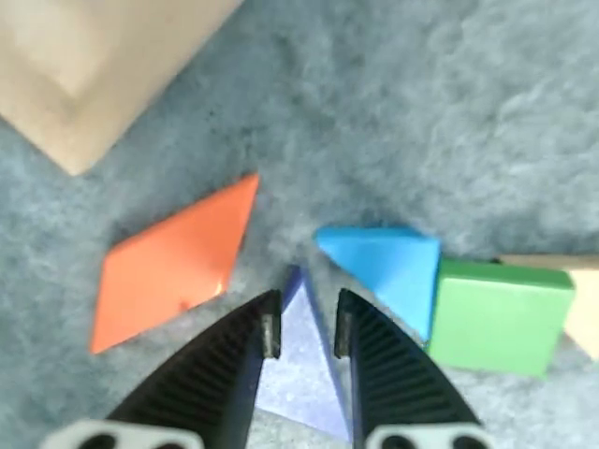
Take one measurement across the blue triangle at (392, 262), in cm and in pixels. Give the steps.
Real size ≈ 2.1 cm
Edges: (369, 289), (419, 233)
Apparent size = √((419 - 369)² + (289 - 233)²) = 75 px
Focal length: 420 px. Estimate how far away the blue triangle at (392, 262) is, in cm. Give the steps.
Depth = focal length · real size / apparent size = 420 · 2.1 / 75 = 11.8 cm
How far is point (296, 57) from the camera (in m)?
0.106
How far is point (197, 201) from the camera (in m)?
0.119
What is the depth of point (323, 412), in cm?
14.4
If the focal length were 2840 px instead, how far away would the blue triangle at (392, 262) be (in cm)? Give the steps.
Depth = focal length · real size / apparent size = 2840 · 2.1 / 75 = 79.5 cm
